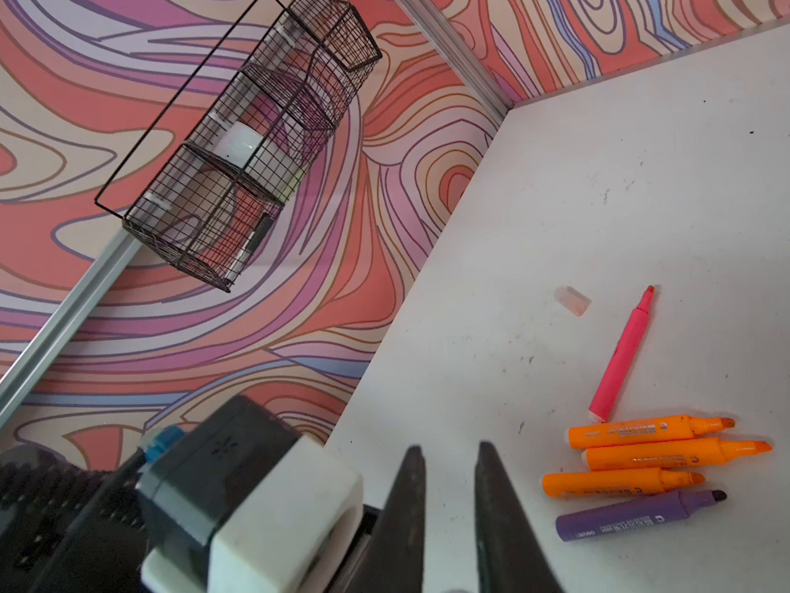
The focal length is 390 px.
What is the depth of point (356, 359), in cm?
70.5
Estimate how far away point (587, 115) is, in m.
0.59
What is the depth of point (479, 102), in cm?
81.2
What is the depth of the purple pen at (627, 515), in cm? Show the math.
Real size ≈ 11.8 cm
Edge pixels: (556, 531), (726, 494)
Apparent size = √((726 - 556)² + (531 - 494)²) = 174 px
Depth = focal length · real size / apparent size = 390 · 11.8 / 174 = 26.4 cm
